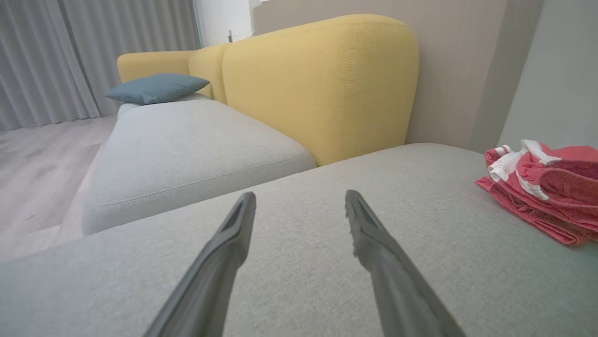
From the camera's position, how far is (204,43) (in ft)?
9.15

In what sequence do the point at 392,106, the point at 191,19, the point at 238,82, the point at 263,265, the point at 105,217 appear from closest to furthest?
the point at 263,265
the point at 105,217
the point at 392,106
the point at 238,82
the point at 191,19

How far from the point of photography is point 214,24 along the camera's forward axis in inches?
90.26

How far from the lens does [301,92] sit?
702mm

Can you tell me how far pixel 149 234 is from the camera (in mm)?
292

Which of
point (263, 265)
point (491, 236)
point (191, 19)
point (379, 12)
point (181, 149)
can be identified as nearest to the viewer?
point (263, 265)

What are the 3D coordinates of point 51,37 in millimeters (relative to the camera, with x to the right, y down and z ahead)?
(-2725, -1557, 2306)

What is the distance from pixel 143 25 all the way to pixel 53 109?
1.48 m

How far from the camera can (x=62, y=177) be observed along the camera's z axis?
128.9 cm

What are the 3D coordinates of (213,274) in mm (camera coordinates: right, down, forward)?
(-25, 28, 66)

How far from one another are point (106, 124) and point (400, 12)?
2.96 metres

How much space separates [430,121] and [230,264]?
0.79 meters

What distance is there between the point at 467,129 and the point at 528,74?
8.03 inches

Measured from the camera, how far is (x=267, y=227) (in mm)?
286

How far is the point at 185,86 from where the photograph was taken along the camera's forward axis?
1.46 meters

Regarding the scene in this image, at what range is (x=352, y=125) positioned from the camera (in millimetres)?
615

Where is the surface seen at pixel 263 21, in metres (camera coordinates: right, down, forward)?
(-0.226, -1.004, 1.431)

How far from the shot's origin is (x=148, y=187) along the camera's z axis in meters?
0.47

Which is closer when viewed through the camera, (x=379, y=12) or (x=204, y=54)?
(x=379, y=12)

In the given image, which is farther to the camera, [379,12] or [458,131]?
[379,12]

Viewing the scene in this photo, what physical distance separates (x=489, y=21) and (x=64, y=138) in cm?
301.0

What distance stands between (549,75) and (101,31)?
3.86 meters

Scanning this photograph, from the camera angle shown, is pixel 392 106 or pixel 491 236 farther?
pixel 392 106
